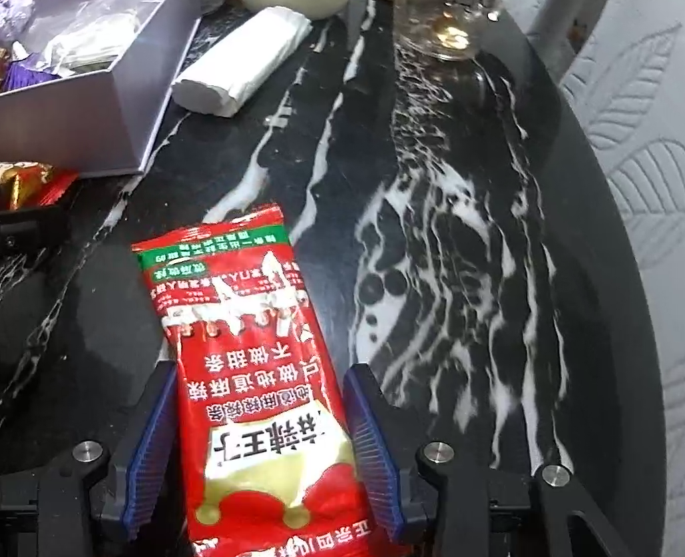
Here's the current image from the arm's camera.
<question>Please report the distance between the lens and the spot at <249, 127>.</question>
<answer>206 millimetres</answer>
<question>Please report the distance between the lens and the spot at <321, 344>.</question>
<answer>126 millimetres</answer>
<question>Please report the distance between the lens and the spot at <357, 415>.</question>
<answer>102 millimetres</answer>
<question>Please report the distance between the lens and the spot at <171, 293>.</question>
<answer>125 millimetres</answer>
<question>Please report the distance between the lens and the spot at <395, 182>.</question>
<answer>190 millimetres</answer>
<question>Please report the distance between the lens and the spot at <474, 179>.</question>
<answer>199 millimetres</answer>
